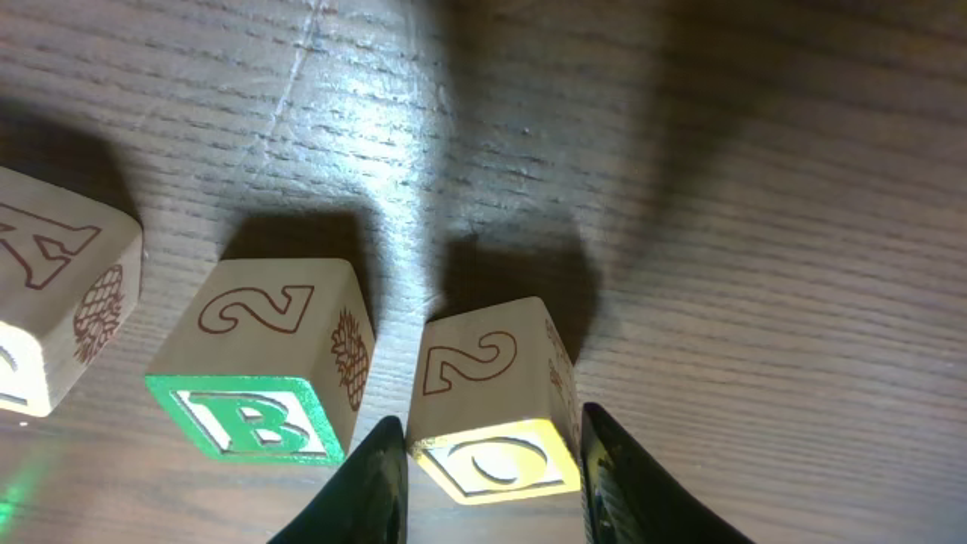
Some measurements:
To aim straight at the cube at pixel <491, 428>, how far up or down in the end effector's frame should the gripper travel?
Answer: up: 12 mm
